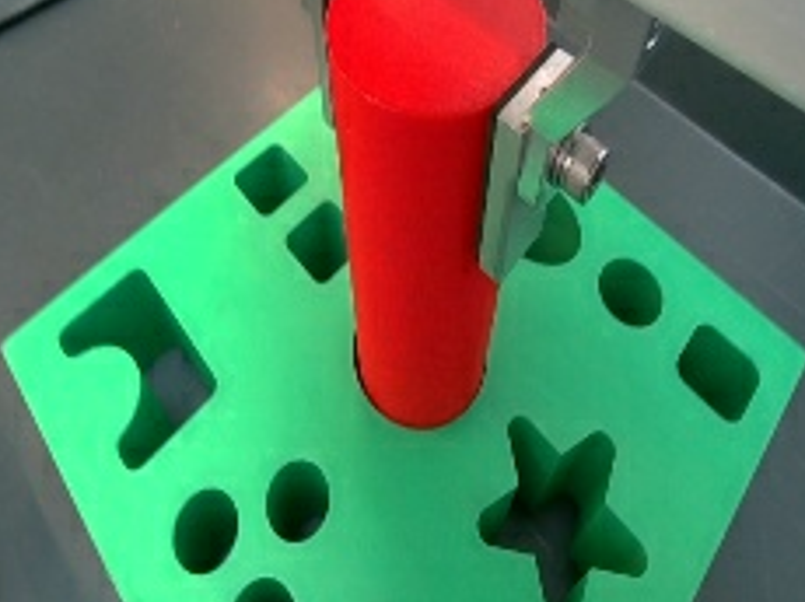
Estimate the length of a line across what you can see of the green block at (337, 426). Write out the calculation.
Physical size ≈ 24.9 cm
Edge pixels: (61, 294), (692, 597)
Size in pixels = sqrt((692 - 61)^2 + (597 - 294)^2) = 700 px
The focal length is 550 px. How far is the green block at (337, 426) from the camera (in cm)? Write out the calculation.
Distance = focal length * physical size / size in pixels = 550 * 24.9 / 700 = 19.6 cm
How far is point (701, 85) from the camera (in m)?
0.332
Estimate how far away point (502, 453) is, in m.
0.195
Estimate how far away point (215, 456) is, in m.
0.193
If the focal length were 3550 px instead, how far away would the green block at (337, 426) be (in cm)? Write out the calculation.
Distance = focal length * physical size / size in pixels = 3550 * 24.9 / 700 = 126.3 cm
